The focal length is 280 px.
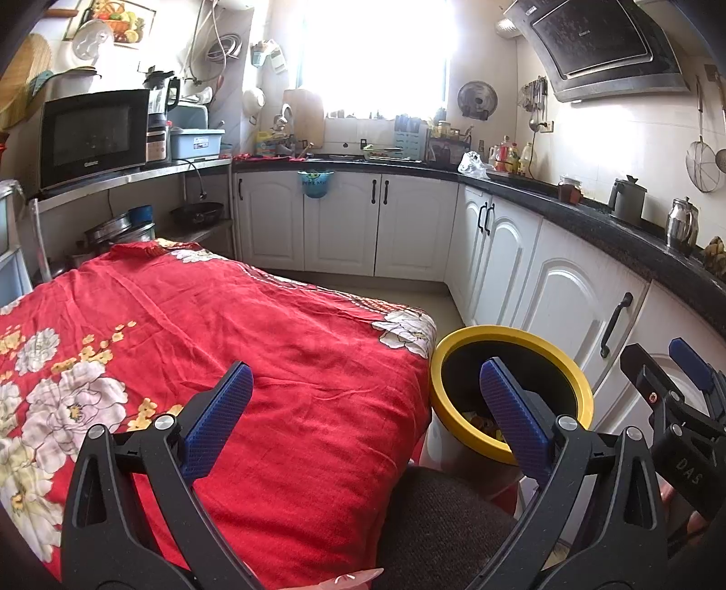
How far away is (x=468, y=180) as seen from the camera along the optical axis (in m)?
1.161

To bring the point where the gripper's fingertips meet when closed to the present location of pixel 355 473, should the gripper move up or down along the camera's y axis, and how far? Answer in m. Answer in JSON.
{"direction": "down", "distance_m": 0.104}

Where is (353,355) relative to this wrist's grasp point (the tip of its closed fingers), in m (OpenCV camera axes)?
(-0.010, 0.038, 0.168)

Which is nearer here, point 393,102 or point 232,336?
point 232,336

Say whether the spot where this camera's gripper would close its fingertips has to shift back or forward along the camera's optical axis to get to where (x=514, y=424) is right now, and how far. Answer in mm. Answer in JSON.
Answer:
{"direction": "back", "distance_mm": 53}

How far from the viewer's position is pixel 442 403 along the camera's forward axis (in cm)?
30.9

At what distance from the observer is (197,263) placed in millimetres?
482

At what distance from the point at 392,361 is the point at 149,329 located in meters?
0.319

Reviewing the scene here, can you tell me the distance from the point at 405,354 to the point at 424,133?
1.870 m

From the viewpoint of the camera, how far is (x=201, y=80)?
1.204 meters

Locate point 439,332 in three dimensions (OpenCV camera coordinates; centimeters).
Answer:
(37.7, 21.3, 132.6)

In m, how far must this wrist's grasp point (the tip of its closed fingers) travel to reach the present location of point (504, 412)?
0.070

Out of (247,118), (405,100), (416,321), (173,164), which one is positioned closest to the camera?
(416,321)

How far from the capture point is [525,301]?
703mm

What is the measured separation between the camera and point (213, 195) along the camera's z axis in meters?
1.444

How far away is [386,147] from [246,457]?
1.956 meters

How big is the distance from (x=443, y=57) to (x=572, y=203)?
169.9 centimetres

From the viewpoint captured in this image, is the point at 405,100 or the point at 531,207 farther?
the point at 405,100

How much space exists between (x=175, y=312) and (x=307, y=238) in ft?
4.182

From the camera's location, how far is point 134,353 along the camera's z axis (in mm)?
248

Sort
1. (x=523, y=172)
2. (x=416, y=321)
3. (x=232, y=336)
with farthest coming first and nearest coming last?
(x=523, y=172) → (x=416, y=321) → (x=232, y=336)

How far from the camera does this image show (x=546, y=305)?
23.34 inches

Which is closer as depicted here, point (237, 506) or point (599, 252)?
point (237, 506)

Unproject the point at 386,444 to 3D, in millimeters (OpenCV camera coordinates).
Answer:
(20, 131, 208)

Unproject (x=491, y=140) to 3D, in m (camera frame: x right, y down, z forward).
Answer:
(0.929, -1.068, 1.661)

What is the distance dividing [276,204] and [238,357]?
1366mm

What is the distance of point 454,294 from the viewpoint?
143.2 cm
